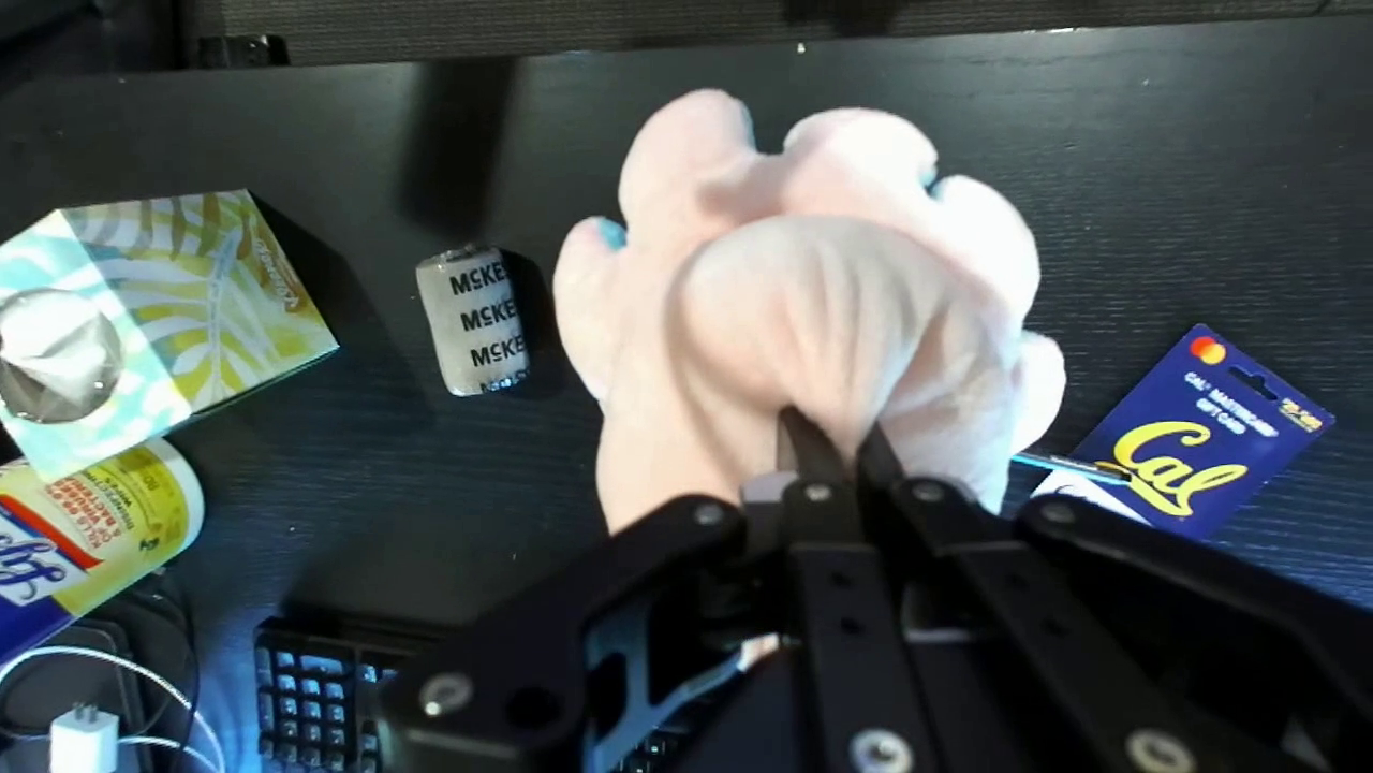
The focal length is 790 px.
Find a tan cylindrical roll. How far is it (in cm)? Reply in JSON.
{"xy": [473, 321], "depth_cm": 44.8}
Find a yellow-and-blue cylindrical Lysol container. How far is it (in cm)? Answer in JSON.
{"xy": [97, 537], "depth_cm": 49.0}
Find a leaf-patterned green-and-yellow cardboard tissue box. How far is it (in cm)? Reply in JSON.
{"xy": [172, 321], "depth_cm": 40.5}
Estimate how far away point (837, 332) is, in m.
0.161
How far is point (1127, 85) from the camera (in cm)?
39.6
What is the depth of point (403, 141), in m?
0.470
